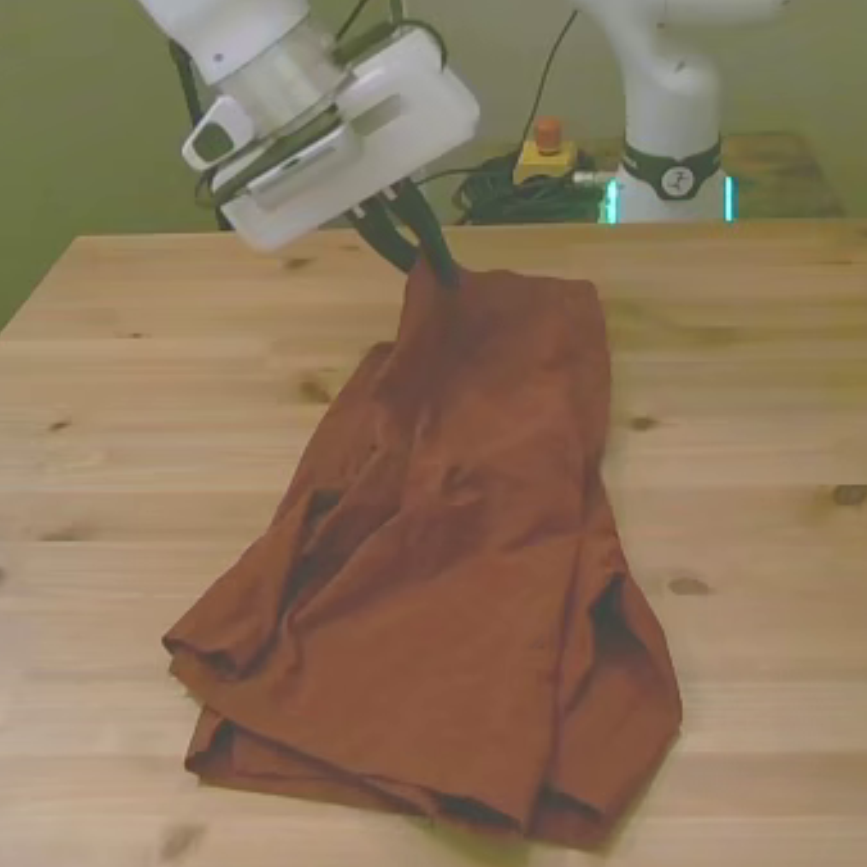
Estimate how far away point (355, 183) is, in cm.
71.7
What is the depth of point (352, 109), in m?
0.69
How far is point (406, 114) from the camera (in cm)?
68.5
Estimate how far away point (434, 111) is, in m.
0.68
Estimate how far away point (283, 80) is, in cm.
65.4
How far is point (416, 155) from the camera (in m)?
0.70
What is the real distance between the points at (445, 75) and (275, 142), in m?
0.13
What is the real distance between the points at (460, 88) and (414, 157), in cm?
5.7
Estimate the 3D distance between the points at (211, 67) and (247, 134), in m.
0.05
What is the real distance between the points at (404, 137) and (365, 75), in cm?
4.9
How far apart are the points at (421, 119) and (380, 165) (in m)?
0.05
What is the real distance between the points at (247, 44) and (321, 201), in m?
0.13
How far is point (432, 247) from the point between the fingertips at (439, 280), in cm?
3.7
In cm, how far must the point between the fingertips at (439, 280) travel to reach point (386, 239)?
5.6
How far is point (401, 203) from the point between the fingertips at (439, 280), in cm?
7.7
